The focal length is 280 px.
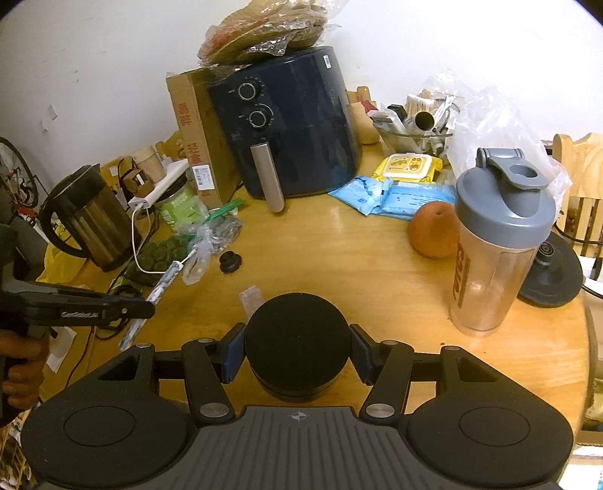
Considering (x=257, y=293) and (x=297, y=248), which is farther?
(x=297, y=248)

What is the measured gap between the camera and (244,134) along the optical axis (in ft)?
1.601

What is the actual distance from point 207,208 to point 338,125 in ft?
1.046

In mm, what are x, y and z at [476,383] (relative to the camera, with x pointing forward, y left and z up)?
(61, -49, -34)

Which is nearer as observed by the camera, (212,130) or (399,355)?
(399,355)

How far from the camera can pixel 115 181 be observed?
1145 millimetres

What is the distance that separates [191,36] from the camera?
0.660 m

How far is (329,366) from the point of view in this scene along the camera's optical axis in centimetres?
11.9

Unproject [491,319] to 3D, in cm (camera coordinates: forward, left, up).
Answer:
(24.3, -20.3, -6.1)

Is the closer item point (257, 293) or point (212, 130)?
point (257, 293)

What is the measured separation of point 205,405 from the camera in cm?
5.8

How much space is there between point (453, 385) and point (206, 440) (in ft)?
0.209

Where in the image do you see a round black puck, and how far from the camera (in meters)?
(298, 339), 0.128 meters

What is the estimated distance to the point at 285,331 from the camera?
13.2cm

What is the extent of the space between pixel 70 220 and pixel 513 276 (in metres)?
0.828

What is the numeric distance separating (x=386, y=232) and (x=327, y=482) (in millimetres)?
432

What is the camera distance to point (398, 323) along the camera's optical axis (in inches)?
12.61

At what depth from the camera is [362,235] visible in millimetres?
449
